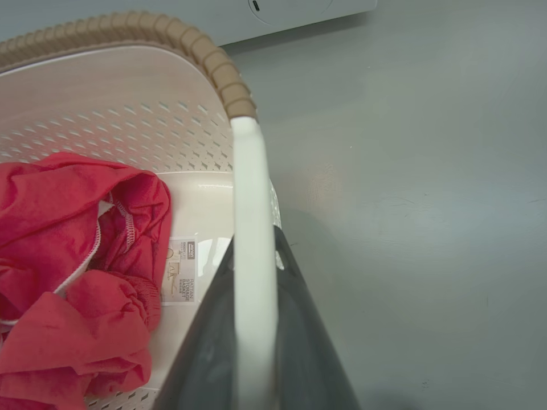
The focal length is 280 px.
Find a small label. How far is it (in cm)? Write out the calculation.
Location: (180, 270)
Endpoints: (178, 301), (182, 239)
Size in the image = sqrt((182 - 178)**2 + (301 - 239)**2) = 62 px
Physical size ~ 4.9 cm
Depth = focal length * physical size / size in the image = 280 * 4.9 / 62 = 22.1 cm
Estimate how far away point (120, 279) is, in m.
0.20
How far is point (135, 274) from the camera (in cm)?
21.6
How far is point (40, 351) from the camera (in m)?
0.15
